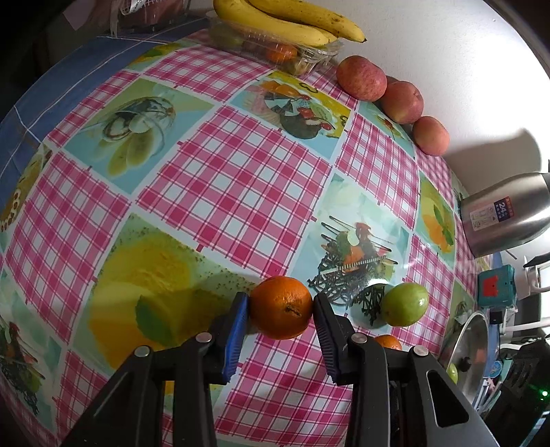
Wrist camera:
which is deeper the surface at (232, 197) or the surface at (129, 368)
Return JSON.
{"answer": "surface at (232, 197)"}
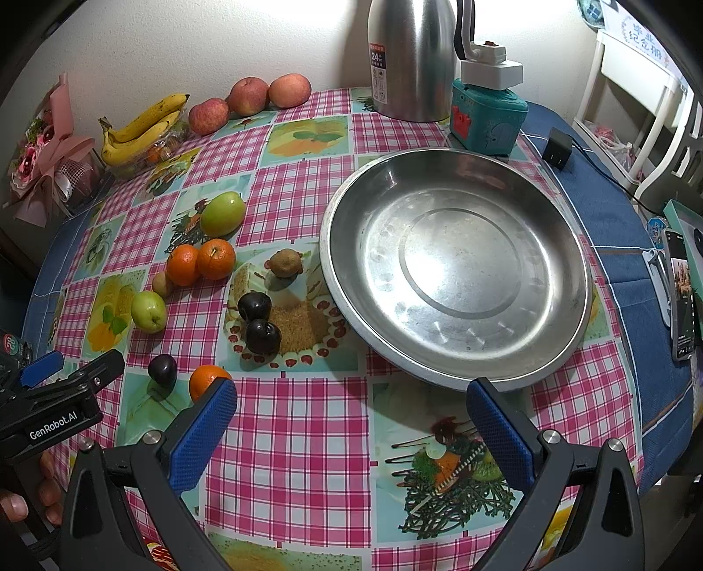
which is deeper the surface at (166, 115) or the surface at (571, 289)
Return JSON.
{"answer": "surface at (166, 115)"}
